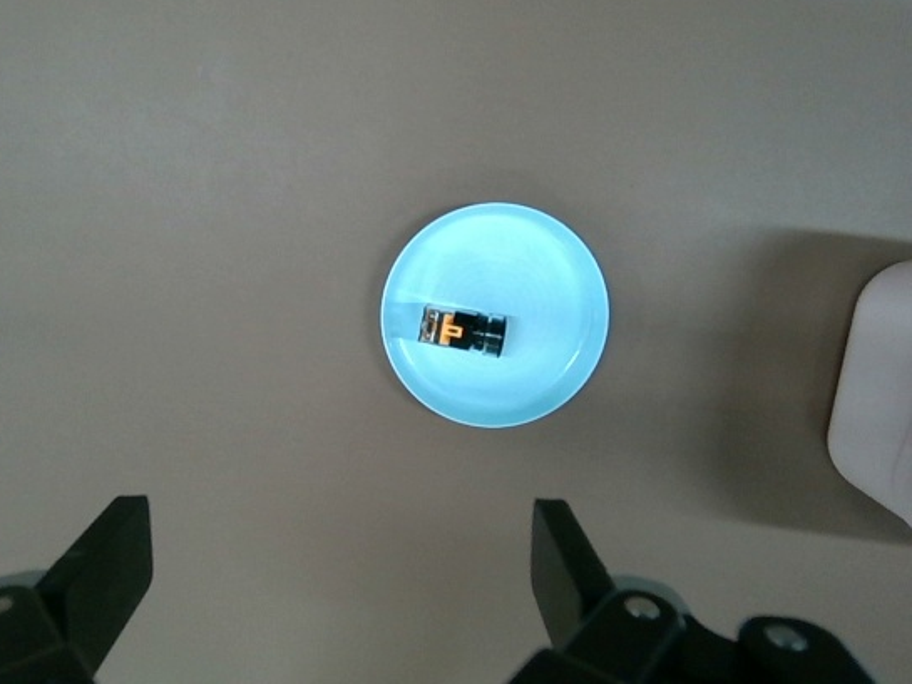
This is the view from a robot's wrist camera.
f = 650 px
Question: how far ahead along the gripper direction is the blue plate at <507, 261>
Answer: around 0.384 meters

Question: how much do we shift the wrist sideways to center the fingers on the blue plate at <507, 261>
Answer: 0.115 meters to the right

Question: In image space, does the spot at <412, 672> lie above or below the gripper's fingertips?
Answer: below

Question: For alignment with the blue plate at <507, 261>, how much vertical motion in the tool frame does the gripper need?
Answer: 0.052 meters up

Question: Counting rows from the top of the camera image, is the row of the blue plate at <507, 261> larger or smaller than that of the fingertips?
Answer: smaller

